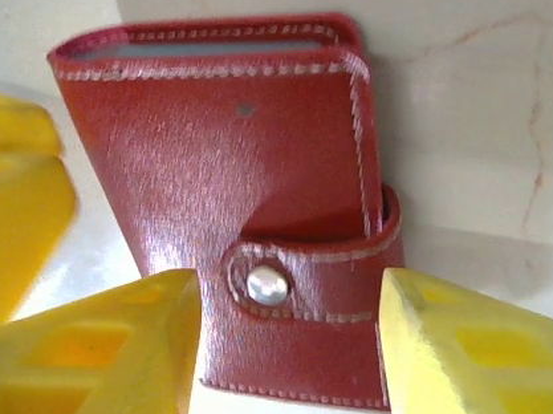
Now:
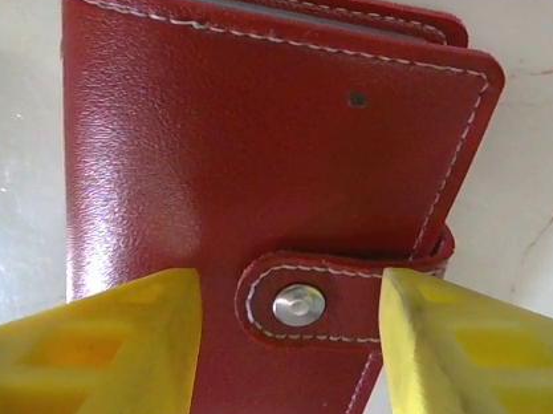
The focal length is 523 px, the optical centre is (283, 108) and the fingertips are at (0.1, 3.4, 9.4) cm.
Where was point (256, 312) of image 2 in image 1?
[239, 294]
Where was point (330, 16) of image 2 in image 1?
[242, 38]
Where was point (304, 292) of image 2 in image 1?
[266, 274]
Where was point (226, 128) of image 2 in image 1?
[167, 148]
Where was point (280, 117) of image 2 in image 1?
[199, 134]
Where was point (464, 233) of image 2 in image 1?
[452, 211]
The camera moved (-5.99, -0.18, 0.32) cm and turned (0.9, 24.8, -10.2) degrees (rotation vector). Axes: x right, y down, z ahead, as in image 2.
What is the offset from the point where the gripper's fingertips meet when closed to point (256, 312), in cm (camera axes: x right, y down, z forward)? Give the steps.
In image 1: (239, 294)
Lens distortion: small
Without the rotation = (239, 294) rotated by (-0.9, -24.8, 10.2) degrees = (-56, 299)
Shift in x = -56 - 256 = -312 px
Pixels from centre = -56 - 283 = -339 px
Depth = (focal length · move right - pixels from centre · move ahead) / shift = (523 · (-5.99) - (-339) · 0.32) / (-312) = (-3132.77 - (-108.48)) / (-312) = -3024.29 / (-312) = 9.7 cm
Right of the camera = (x - centre x) · depth / focal length = (256 - 283) · 9.7 / 523 = -0.5 cm
Down from the camera = (y - centre y) · depth / focal length = (312 - 108) · 9.7 / 523 = 3.8 cm
From the fingertips = (right, down, depth) - fingertips = (-0.5, 3.8, 9.7) - (0.1, 3.4, 9.4) = (-0.6, 0.4, 0.3) cm
If I closed now, would that point be between the fingertips? yes
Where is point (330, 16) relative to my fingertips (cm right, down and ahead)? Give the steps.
In image 1: (242, 38)
Lens distortion: small
Without the rotation = (242, 38) rotated by (-0.9, -24.8, 10.2) degrees = (7, 8)
Shift in x = 7 - 330 = -323 px
Pixels from centre = 7 - 283 = -276 px
Depth = (focal length · move right - pixels from centre · move ahead) / shift = (523 · (-5.99) - (-276) · 0.32) / (-323) = (-3132.77 - (-88.32)) / (-323) = -3044.45 / (-323) = 9.4 cm
Right of the camera = (x - centre x) · depth / focal length = (330 - 283) · 9.4 / 523 = 0.8 cm
Down from the camera = (y - centre y) · depth / focal length = (16 - 108) · 9.4 / 523 = -1.7 cm
From the fingertips = (right, down, depth) - fingertips = (0.8, -1.7, 9.4) - (0.1, 3.4, 9.4) = (0.7, -5.1, 0.0) cm
If I closed now, would that point be between the fingertips? no
